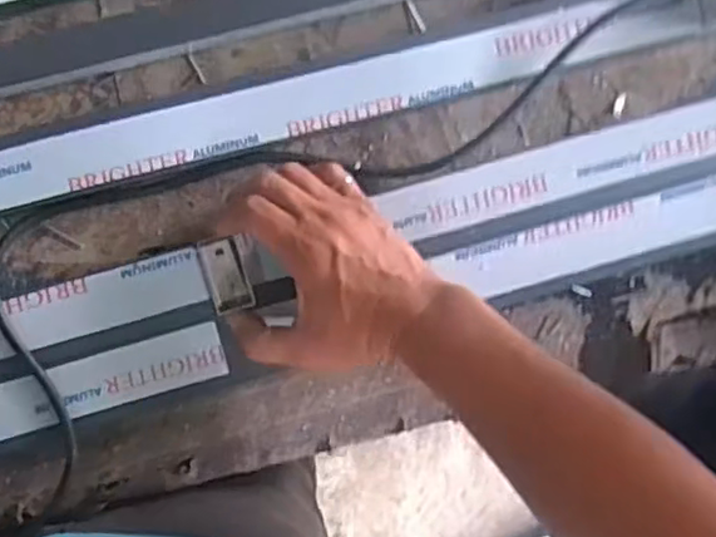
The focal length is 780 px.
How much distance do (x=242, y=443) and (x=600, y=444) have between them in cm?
23.9

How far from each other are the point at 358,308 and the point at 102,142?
19.5 centimetres

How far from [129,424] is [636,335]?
37.7cm

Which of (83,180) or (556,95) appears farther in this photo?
(556,95)

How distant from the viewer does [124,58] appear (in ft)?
1.699

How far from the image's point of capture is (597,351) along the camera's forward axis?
62.7 centimetres

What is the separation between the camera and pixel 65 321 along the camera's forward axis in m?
0.485

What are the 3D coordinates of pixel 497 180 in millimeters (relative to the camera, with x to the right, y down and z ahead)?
(90, -61, 583)

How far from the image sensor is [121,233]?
520 mm

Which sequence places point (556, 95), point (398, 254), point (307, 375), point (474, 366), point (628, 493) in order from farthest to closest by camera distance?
point (556, 95)
point (307, 375)
point (398, 254)
point (474, 366)
point (628, 493)

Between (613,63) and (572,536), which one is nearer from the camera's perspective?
(572,536)

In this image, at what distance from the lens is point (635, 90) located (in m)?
0.633

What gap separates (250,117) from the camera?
1.698ft

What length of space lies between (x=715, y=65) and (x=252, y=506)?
1.540 ft

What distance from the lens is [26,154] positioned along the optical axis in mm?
473

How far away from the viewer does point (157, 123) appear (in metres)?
0.496

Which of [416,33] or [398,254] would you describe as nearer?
[398,254]

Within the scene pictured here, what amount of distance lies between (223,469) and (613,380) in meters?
0.296

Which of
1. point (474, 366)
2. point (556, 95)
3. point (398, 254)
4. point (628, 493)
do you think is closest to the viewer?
point (628, 493)

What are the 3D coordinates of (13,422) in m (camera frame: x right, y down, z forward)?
(-0.227, 0.102, 0.476)

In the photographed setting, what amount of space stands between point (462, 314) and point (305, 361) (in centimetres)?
10.0

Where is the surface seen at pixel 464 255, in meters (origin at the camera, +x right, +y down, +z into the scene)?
(0.067, -0.008, 0.566)

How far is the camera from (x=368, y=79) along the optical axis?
1.794 feet
